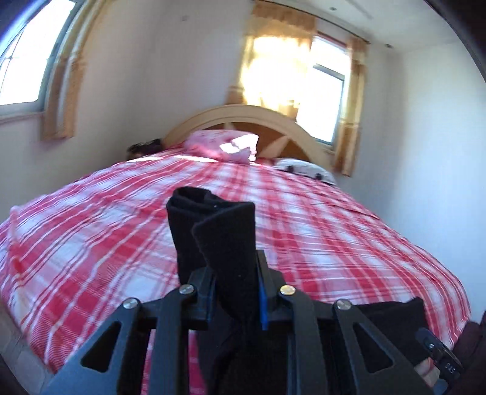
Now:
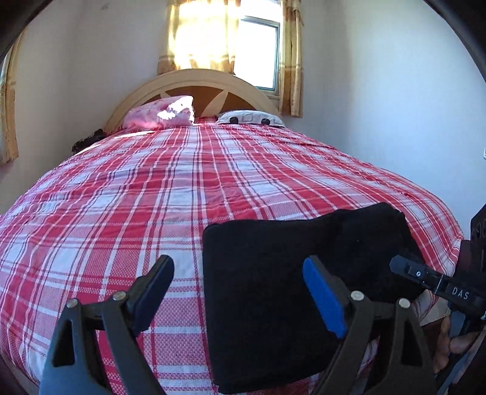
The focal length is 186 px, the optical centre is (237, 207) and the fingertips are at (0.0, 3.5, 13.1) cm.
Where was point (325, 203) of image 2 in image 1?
[369, 283]
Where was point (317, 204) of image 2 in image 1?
[363, 284]
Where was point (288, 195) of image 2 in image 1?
[341, 271]
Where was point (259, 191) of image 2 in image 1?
[319, 262]
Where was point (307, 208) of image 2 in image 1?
[355, 286]
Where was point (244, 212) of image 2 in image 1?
[308, 281]
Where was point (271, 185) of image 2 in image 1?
[328, 258]
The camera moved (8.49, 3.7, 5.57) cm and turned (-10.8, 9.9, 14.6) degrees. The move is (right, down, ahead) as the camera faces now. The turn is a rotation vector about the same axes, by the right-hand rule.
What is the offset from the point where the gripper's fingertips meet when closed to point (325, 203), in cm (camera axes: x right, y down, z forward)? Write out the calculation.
Match in image 1: (369, 283)
Lens distortion: too large to triangulate
Depth by eye ≈ 28.9 cm
Right of the camera ≈ 14.8 cm
Down from the camera ≈ -0.7 cm
From the fingertips = (right, down, depth) - fingertips = (14.8, -0.7, 28.9) - (0.0, 3.5, 13.1) = (14.8, -4.2, 15.8) cm
Between the fingers? no
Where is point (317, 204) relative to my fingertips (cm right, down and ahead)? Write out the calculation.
Match in image 1: (363, 284)
Lens distortion: too large to triangulate
Depth by eye ≈ 28.3 cm
Right of the camera ≈ 12.9 cm
Down from the camera ≈ -0.5 cm
From the fingertips = (right, down, depth) - fingertips = (12.9, -0.5, 28.3) - (0.0, 3.5, 13.1) = (12.9, -4.0, 15.2) cm
Between the fingers? no
